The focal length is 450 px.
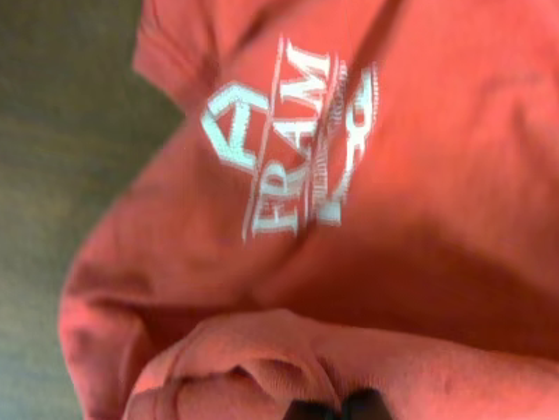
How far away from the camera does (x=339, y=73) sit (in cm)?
24.3

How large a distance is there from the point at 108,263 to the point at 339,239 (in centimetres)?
11.4

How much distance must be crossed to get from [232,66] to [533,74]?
0.572 ft

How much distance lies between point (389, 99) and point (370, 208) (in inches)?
2.41

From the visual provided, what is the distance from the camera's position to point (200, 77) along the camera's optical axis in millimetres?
246

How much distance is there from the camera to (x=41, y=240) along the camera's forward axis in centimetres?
24.0

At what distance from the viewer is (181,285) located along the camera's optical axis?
0.738ft

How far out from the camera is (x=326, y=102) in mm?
241

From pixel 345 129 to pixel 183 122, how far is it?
85mm

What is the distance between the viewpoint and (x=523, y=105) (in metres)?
0.251

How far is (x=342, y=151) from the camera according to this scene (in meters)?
0.241

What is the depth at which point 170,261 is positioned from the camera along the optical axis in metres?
0.224

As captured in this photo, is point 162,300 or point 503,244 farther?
point 503,244

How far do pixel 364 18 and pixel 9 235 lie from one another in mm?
214

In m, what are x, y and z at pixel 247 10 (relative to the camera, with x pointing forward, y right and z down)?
(0.246, -0.016, -0.105)

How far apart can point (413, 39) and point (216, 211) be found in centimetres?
14.3

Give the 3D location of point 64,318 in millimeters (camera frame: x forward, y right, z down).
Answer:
(220, -97, 50)

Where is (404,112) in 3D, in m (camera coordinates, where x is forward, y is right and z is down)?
(0.250, 0.071, -0.055)

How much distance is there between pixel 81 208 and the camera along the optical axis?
24.3cm

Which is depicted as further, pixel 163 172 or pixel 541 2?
pixel 541 2
